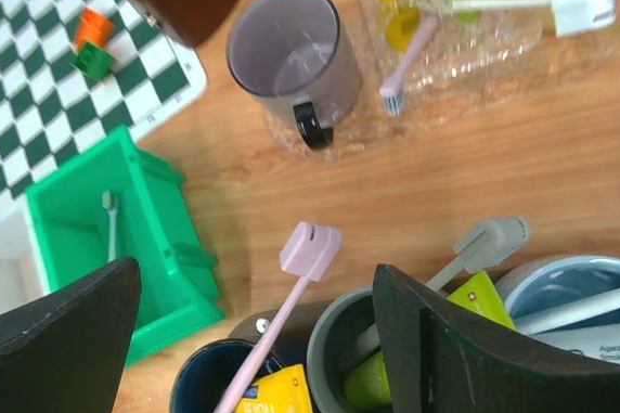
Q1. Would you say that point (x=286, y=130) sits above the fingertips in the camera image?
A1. yes

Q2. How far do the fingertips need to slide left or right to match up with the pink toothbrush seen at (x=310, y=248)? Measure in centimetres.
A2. 2.4 right

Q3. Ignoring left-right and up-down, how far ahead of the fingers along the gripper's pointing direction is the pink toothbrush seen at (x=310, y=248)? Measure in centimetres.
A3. 4.8

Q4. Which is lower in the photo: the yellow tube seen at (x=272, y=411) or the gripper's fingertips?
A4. the yellow tube seen at (x=272, y=411)

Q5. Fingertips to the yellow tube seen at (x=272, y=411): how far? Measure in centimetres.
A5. 13.8

